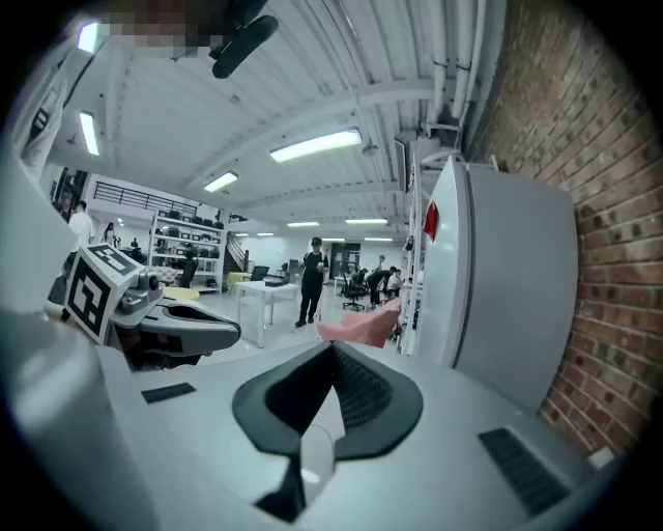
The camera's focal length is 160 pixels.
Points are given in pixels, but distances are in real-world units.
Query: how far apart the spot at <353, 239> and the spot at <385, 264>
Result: Around 1.29 m.
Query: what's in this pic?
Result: A fisheye view from a robot of a bright open workspace, with a brick wall and a grey cabinet on the right, people and furniture in the background, and a robot part with black-and-white markers on the left.
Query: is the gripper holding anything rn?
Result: No, nothing held
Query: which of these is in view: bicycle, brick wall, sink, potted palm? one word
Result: Brick
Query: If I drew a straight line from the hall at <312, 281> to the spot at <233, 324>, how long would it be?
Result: Best guess: 2.53 m.
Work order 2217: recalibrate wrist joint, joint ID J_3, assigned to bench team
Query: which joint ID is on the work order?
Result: J_3
